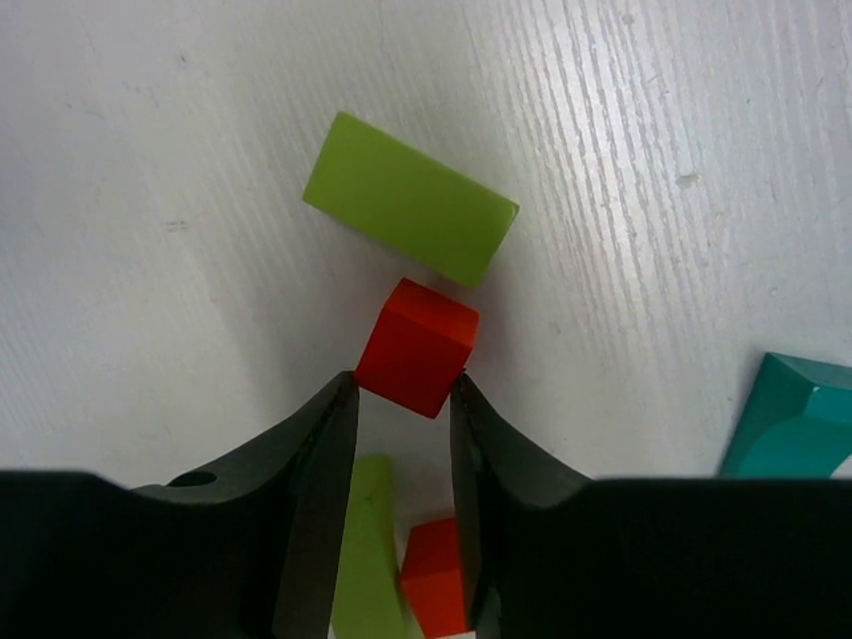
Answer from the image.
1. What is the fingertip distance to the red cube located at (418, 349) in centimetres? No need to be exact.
approx. 2cm
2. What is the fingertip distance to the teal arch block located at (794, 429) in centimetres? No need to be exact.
approx. 11cm
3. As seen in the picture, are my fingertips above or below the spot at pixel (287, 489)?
above
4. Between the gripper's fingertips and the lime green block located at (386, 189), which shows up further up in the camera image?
the lime green block located at (386, 189)
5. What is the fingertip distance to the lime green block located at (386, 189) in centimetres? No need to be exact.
approx. 6cm
